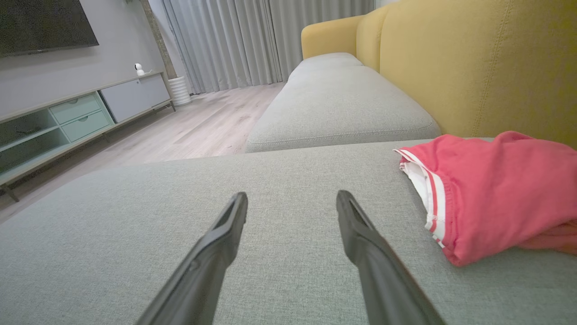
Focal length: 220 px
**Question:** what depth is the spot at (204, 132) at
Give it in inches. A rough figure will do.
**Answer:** 76 inches

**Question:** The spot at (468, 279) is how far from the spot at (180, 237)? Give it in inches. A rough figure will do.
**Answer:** 12 inches

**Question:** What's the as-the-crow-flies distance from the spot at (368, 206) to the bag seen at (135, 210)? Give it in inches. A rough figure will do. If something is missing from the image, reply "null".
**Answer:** null

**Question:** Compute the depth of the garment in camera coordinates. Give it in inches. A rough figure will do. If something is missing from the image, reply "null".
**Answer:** 7 inches

